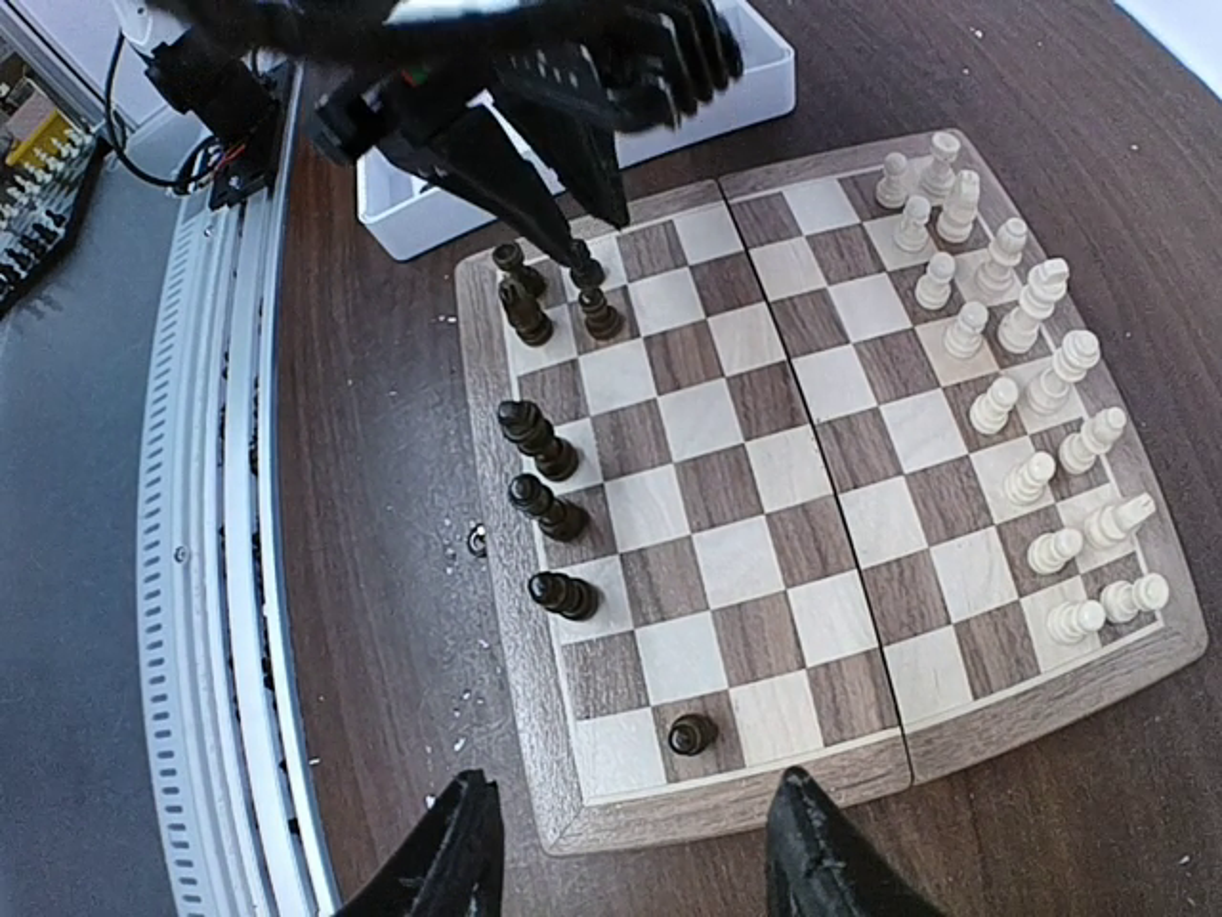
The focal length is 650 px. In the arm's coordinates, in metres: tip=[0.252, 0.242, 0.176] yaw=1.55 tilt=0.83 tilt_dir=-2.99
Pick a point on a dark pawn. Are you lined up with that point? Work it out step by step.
Dark pawn: at (558, 593)
Going straight down, the gripper lands at: (699, 751)
Offset right in the image ≈ -0.045 m
Offset up in the image ≈ 0.055 m
Image right, in the arm's axes = (cos(yaw), sin(yaw)) = (cos(1.55), sin(1.55)) = (0.021, 1.000)
Image up, in the arm's axes = (-sin(yaw), cos(yaw)) = (-1.000, 0.021)
Move = offset right · image right + offset up · image up = -0.045 · (0.021, 1.000) + 0.055 · (-1.000, 0.021) = (-0.056, -0.044) m
Target = tip + move = (0.252, 0.242) + (-0.056, -0.044) = (0.196, 0.198) m
Length of the move = √((-0.056)² + (-0.044)²) = 0.071 m
Lined up (within 0.02 m)? 0.071 ≥ 0.02, so no
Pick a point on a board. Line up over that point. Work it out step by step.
Board: at (804, 543)
Going straight down, the gripper lands at: (699, 751)
Offset right in the image ≈ 0.042 m
Offset up in the image ≈ 0.075 m
Image right, in the arm's axes = (cos(yaw), sin(yaw)) = (cos(1.55), sin(1.55)) = (0.021, 1.000)
Image up, in the arm's axes = (-sin(yaw), cos(yaw)) = (-1.000, 0.021)
Move = offset right · image right + offset up · image up = 0.042 · (0.021, 1.000) + 0.075 · (-1.000, 0.021) = (-0.074, 0.044) m
Target = tip + move = (0.252, 0.242) + (-0.074, 0.044) = (0.178, 0.286) m
Length of the move = √((-0.074)² + 0.044²) = 0.086 m
Lined up to begin with (within 0.02 m)? 0.086 ≥ 0.02, so no
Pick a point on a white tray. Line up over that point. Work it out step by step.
White tray: at (409, 214)
Going straight down, the gripper lands at: (699, 751)
Offset right in the image ≈ -0.147 m
Offset up in the image ≈ 0.272 m
Image right, in the arm's axes = (cos(yaw), sin(yaw)) = (cos(1.55), sin(1.55)) = (0.021, 1.000)
Image up, in the arm's axes = (-sin(yaw), cos(yaw)) = (-1.000, 0.021)
Move = offset right · image right + offset up · image up = -0.147 · (0.021, 1.000) + 0.272 · (-1.000, 0.021) = (-0.275, -0.141) m
Target = tip + move = (0.252, 0.242) + (-0.275, -0.141) = (-0.023, 0.101) m
Length of the move = √((-0.275)² + (-0.141)²) = 0.309 m
Lined up to begin with (within 0.02 m)? 0.309 ≥ 0.02, so no
